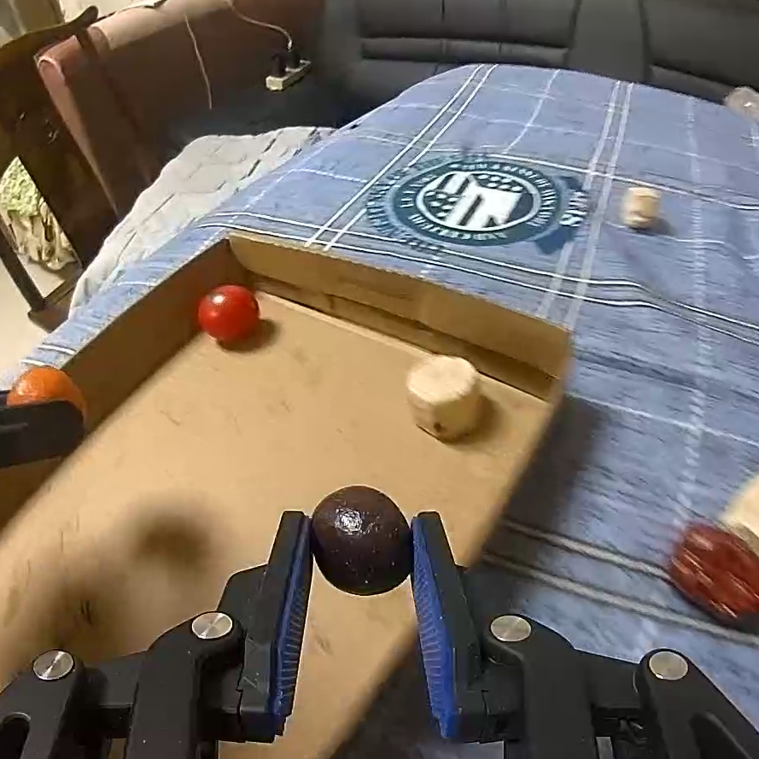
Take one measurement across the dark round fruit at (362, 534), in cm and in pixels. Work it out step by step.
Actual size ≈ 2.5 cm
Edge pixels: (362, 486), (362, 594)
Size in pixels = 594 − 486 = 108 px
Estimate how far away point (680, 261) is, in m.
0.26
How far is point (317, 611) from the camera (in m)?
0.17
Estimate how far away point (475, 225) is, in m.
0.31
